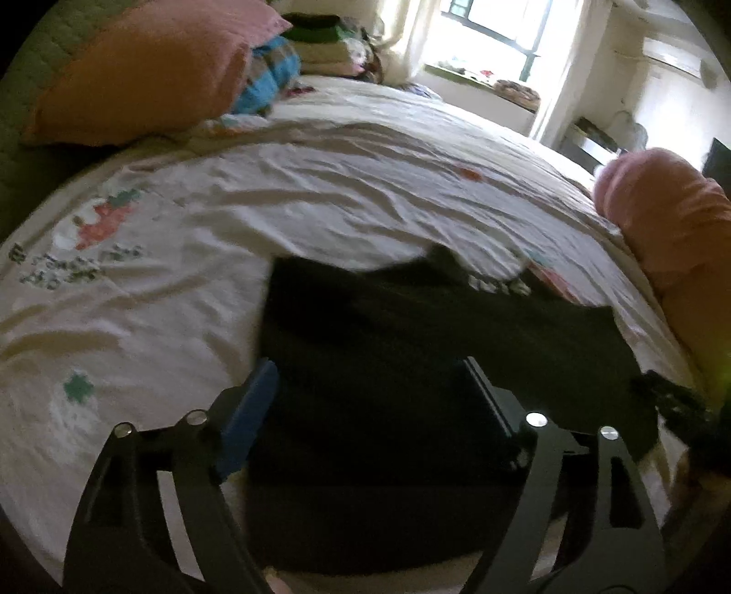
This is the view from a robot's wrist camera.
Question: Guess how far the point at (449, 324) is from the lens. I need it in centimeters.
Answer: About 22.4cm

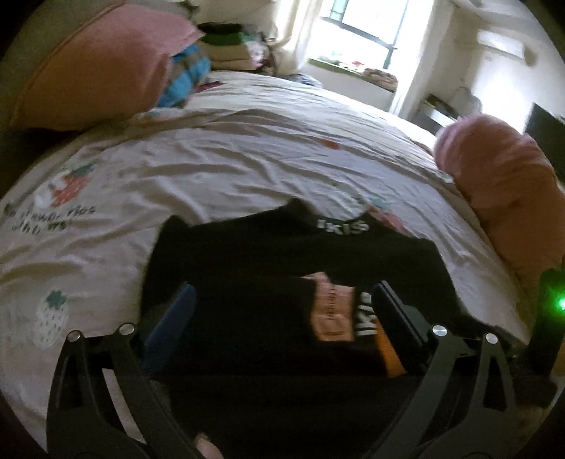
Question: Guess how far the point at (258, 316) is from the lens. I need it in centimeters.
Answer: About 19.2cm

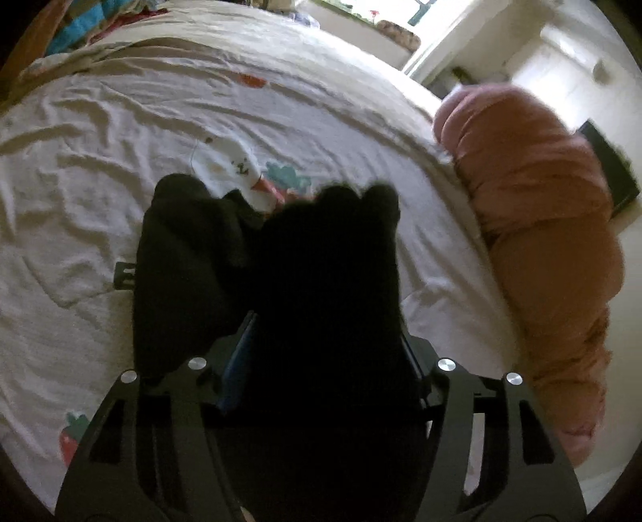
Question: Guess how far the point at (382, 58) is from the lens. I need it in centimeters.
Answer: About 196.0cm

